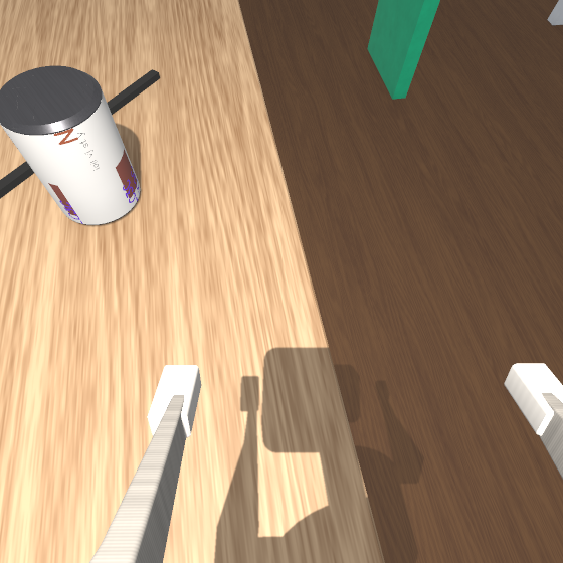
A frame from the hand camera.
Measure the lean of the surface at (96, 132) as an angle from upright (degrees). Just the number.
0

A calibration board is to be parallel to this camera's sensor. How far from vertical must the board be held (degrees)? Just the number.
61

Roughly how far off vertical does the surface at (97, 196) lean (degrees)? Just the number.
0

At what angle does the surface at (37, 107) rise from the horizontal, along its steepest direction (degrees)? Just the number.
0

